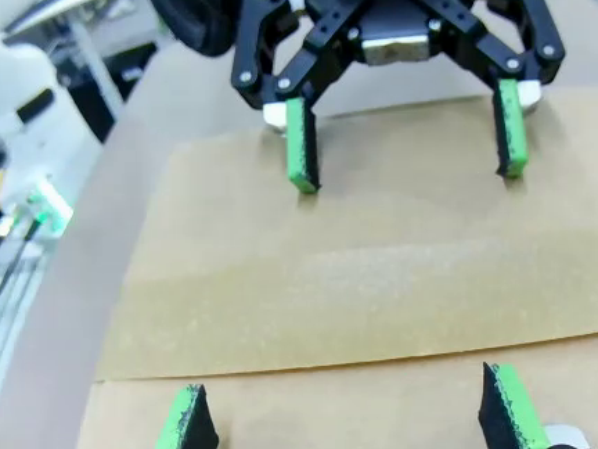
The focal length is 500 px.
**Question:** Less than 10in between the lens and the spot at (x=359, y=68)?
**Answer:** no

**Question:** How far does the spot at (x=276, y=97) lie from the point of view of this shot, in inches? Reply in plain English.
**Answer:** The range from the camera to the spot at (x=276, y=97) is 8.8in.

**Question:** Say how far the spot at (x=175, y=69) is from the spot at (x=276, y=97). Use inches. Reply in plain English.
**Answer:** A straight line from the spot at (x=175, y=69) to the spot at (x=276, y=97) would be 17.3in long.

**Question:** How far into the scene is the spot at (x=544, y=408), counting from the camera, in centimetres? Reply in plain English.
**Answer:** Relative to the camera, the spot at (x=544, y=408) sits at a depth of 12.5cm.

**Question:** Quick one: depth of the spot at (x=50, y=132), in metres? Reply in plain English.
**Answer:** In this image, the depth of the spot at (x=50, y=132) is roughly 0.575m.

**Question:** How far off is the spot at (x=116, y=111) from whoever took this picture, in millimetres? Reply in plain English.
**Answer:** The depth of the spot at (x=116, y=111) is 1820mm.

